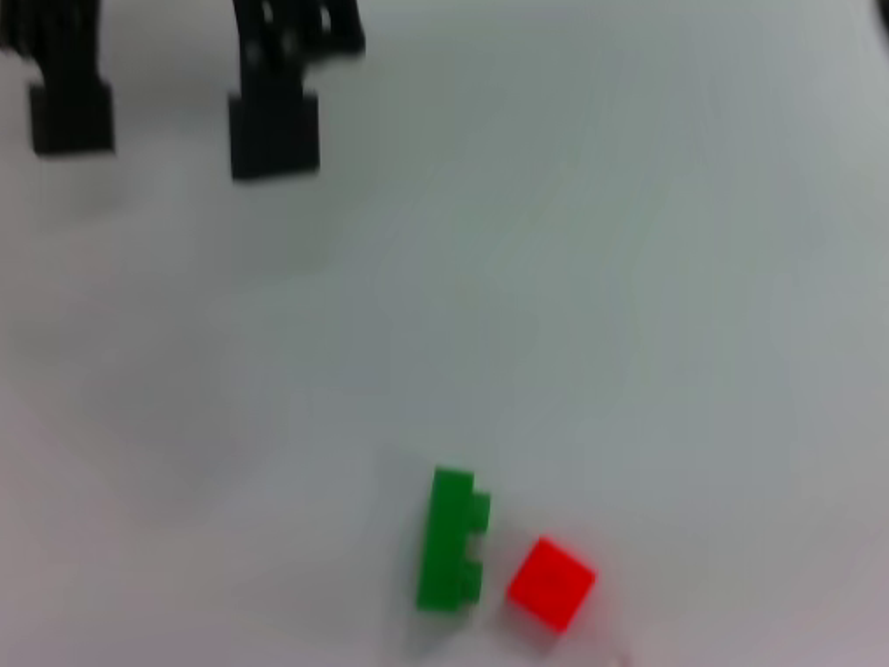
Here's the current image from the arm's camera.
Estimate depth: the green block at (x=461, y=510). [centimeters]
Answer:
That's 24.4 centimeters.
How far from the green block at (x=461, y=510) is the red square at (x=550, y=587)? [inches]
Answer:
About 1.0 inches, straight-line.
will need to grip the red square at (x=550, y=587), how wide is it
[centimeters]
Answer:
Just about 1.5 centimeters.
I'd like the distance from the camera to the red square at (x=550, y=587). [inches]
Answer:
Approximately 9.5 inches.
